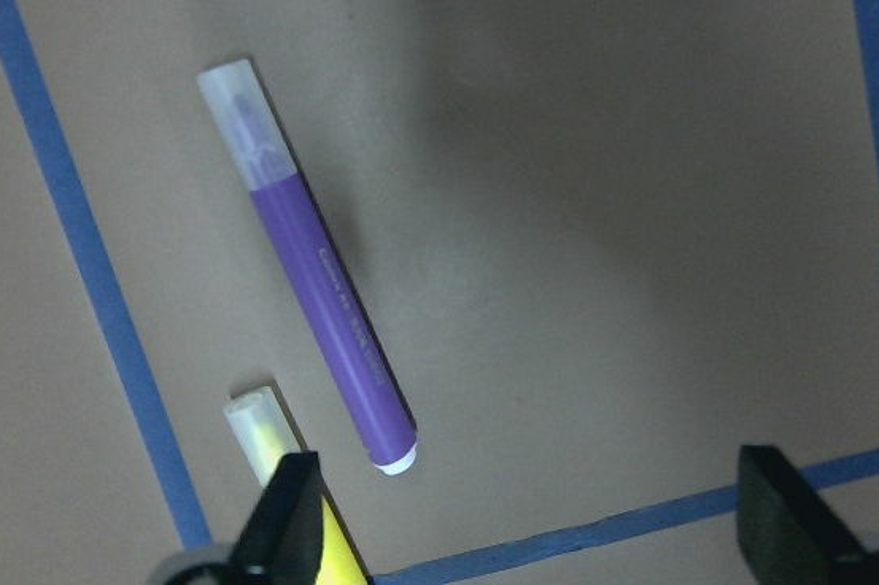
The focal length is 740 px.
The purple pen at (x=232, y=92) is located 12.5 centimetres from the end effector's fingertips.
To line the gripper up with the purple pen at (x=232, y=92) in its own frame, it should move 7.7 centimetres left and 8.3 centimetres up.
